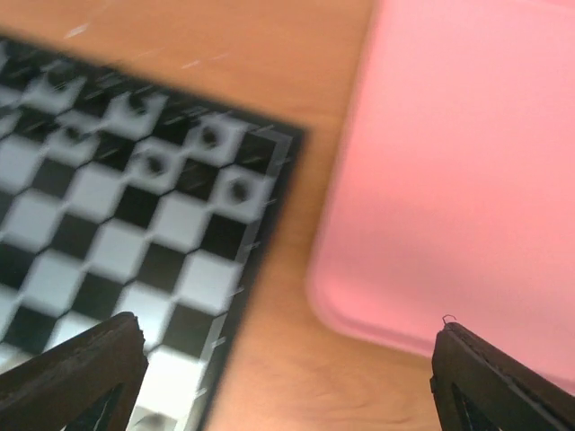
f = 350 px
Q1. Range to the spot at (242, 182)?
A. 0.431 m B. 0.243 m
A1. B

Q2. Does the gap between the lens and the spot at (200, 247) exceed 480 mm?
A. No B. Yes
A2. A

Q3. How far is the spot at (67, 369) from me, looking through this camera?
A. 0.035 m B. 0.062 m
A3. B

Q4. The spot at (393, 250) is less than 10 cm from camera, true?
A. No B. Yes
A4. A

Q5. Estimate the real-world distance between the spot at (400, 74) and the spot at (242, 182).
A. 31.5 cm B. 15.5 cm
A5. B

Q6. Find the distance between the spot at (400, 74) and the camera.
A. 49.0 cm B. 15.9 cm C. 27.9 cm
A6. C

